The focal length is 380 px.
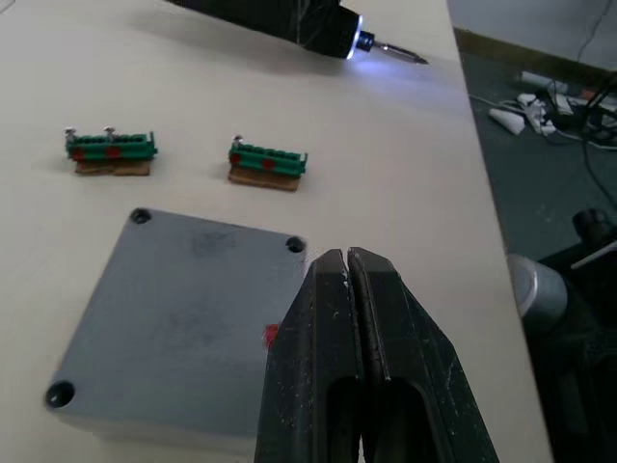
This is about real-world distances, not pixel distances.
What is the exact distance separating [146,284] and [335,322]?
0.09 metres

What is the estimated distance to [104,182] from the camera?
21.9 centimetres

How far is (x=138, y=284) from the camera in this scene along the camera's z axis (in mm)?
133

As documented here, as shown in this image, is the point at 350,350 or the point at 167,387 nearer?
the point at 350,350

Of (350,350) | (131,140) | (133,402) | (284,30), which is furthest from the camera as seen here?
(284,30)

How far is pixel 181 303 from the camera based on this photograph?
5.16 inches

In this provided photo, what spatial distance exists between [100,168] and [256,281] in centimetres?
13.5

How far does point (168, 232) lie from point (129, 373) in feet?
0.17

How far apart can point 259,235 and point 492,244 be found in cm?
18.2

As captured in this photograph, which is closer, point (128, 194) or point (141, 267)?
point (141, 267)

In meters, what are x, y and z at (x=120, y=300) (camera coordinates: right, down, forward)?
(-0.065, 0.025, 0.129)

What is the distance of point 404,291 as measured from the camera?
7.3 centimetres

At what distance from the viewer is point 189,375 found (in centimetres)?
11.9

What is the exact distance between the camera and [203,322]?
0.421ft

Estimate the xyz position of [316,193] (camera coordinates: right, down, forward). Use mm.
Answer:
(4, -22, 249)

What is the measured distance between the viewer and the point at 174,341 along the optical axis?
0.405ft

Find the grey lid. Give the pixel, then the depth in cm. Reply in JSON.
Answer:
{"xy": [177, 305], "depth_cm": 13.0}

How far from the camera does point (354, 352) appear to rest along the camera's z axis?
0.201 feet
